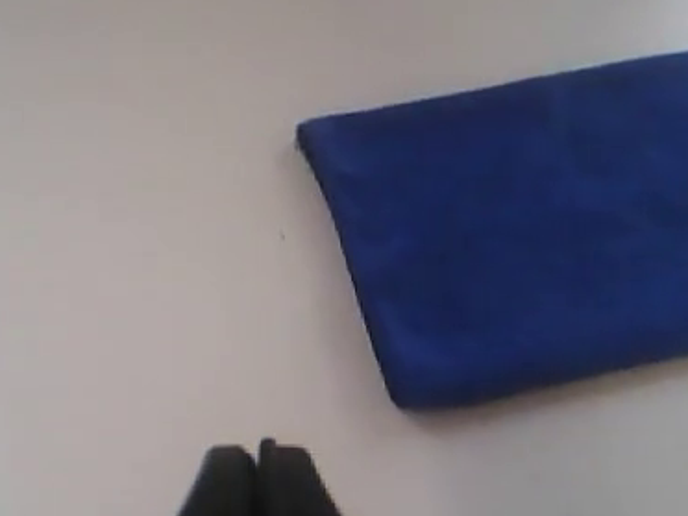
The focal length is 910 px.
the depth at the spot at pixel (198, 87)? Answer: approx. 54.5 cm
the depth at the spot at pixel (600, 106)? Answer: approx. 53.7 cm
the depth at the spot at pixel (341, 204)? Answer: approx. 48.4 cm
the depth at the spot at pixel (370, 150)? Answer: approx. 50.7 cm
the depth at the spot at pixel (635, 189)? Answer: approx. 50.5 cm
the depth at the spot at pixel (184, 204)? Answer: approx. 49.4 cm
